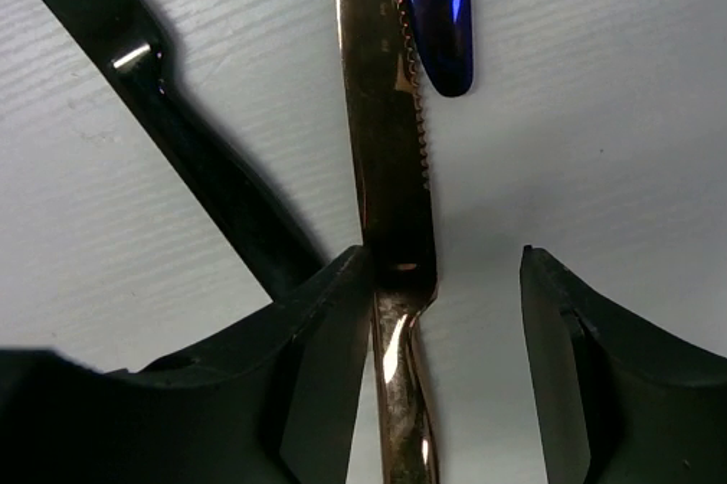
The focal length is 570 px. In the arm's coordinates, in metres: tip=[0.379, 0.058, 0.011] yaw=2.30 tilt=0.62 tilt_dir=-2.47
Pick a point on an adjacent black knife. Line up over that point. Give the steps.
Adjacent black knife: pixel (161, 111)
Spot straight below the gripper: (443, 251)
Offset right in the image ≈ -0.070 m
Offset up in the image ≈ 0.040 m
Image right, in the arm's axes = (cos(yaw), sin(yaw)) = (cos(2.30), sin(2.30)) = (-0.666, 0.746)
Image up, in the arm's axes = (-sin(yaw), cos(yaw)) = (-0.746, -0.666)
Move = offset right · image right + offset up · image up = -0.070 · (-0.666, 0.746) + 0.040 · (-0.746, -0.666) = (0.017, -0.079) m
New position = tip + move = (0.379, 0.058) + (0.017, -0.079) = (0.396, -0.021) m
Length of the move = √(0.017² + (-0.079)²) = 0.081 m
Already lined up (within 0.02 m)? 0.081 ≥ 0.02, so no
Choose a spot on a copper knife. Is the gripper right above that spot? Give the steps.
Copper knife: pixel (377, 97)
Spot straight below the gripper: (443, 251)
Offset right in the image ≈ -0.016 m
Offset up in the image ≈ 0.042 m
Image right, in the arm's axes = (cos(yaw), sin(yaw)) = (cos(2.30), sin(2.30)) = (-0.666, 0.746)
Image up, in the arm's axes = (-sin(yaw), cos(yaw)) = (-0.746, -0.666)
Move = offset right · image right + offset up · image up = -0.016 · (-0.666, 0.746) + 0.042 · (-0.746, -0.666) = (-0.021, -0.040) m
New position = tip + move = (0.379, 0.058) + (-0.021, -0.040) = (0.358, 0.018) m
Length of the move = √((-0.021)² + (-0.040)²) = 0.045 m
Lined up (within 0.02 m)? 0.045 ≥ 0.02, so no
